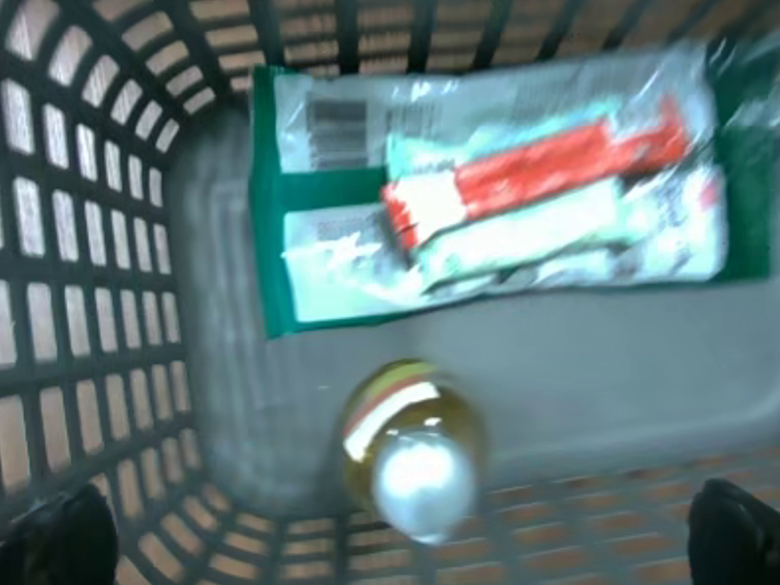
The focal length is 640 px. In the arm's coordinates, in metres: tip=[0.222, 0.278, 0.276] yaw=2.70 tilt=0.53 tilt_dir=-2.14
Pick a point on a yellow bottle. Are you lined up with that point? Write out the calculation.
Yellow bottle: at (412, 432)
Spot straight below the gripper: (379, 419)
Error right in the picture ≈ 0.010 m
Error up in the picture ≈ -0.003 m
Picture right, in the arm's axes = (cos(yaw), sin(yaw)) = (cos(2.70), sin(2.70)) = (-0.904, 0.427)
Picture up, in the arm's axes = (-sin(yaw), cos(yaw)) = (-0.427, -0.904)
Move = error right × picture right + error up × picture up = 0.010 × (-0.904, 0.427) + (-0.003) × (-0.427, -0.904) = (-0.008, 0.007) m
Target = tip + move = (0.222, 0.278) + (-0.008, 0.007) = (0.214, 0.285) m
Distance to move = √((-0.008)² + 0.007²) = 0.011 m
Lined up (within 0.02 m)? 0.011 < 0.02, so yes
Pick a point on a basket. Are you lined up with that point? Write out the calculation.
Basket: at (26, 357)
Spot straight below the gripper: (379, 419)
Error right in the picture ≈ -0.112 m
Error up in the picture ≈ 0.019 m
Picture right, in the arm's axes = (cos(yaw), sin(yaw)) = (cos(2.70), sin(2.70)) = (-0.904, 0.427)
Picture up, in the arm's axes = (-sin(yaw), cos(yaw)) = (-0.427, -0.904)
Move = error right × picture right + error up × picture up = -0.112 × (-0.904, 0.427) + 0.019 × (-0.427, -0.904) = (0.093, -0.065) m
Target = tip + move = (0.222, 0.278) + (0.093, -0.065) = (0.315, 0.213) m
Distance to move = √(0.093² + (-0.065)²) = 0.113 m
Lined up (within 0.02 m)? 0.113 ≥ 0.02, so no
